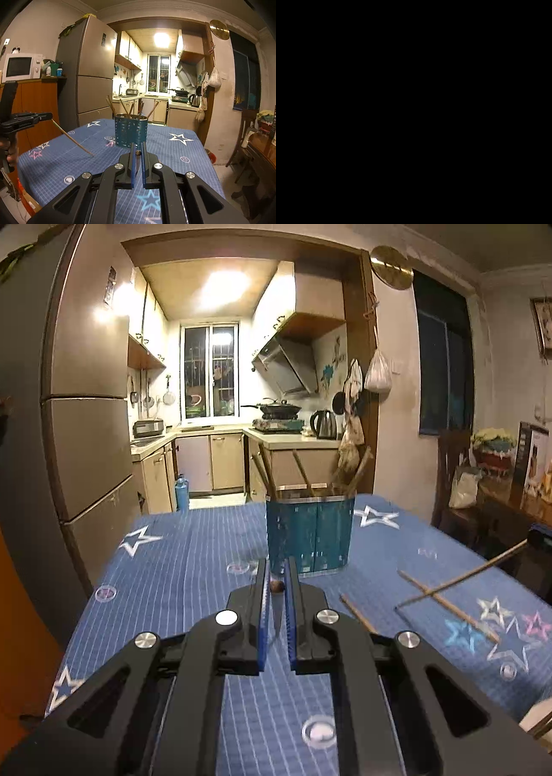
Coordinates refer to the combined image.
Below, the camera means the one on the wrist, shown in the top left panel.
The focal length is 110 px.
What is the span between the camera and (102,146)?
46.3cm

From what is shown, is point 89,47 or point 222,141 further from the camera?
point 222,141

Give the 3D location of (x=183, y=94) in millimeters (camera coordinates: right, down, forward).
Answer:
(942, -477, 2023)

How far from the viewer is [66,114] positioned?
3.117ft

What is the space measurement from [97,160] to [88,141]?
175mm

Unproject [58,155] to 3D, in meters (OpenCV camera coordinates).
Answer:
(-0.333, 0.159, 0.335)

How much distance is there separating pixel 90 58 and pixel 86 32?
0.287m

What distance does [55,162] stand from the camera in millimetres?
287

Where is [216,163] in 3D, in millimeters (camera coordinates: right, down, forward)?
(1269, 738, 1240)

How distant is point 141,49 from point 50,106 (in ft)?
10.418

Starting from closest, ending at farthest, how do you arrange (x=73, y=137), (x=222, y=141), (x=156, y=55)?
(x=73, y=137)
(x=222, y=141)
(x=156, y=55)

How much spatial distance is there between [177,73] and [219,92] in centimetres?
214.0

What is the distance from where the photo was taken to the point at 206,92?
118.9 cm

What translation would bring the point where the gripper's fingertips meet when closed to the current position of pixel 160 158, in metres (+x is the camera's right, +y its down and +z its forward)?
(0.090, 0.127, 0.258)

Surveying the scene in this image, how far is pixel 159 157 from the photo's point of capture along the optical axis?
0.397m

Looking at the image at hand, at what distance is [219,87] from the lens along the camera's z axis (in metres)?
1.025

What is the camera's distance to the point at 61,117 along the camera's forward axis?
1.002m

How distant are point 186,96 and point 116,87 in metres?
1.718

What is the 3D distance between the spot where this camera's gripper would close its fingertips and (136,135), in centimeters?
30.4

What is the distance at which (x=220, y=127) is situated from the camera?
1.129m

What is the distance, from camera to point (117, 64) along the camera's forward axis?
2.555 metres

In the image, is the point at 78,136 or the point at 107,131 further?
the point at 107,131

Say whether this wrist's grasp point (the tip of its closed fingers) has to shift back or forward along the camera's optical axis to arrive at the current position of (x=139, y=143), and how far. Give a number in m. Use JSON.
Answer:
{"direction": "forward", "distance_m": 0.311}

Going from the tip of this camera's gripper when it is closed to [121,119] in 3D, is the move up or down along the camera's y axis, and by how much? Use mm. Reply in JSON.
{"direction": "up", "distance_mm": 28}

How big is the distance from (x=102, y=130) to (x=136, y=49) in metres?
2.706

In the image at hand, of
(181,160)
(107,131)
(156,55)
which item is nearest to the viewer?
(181,160)
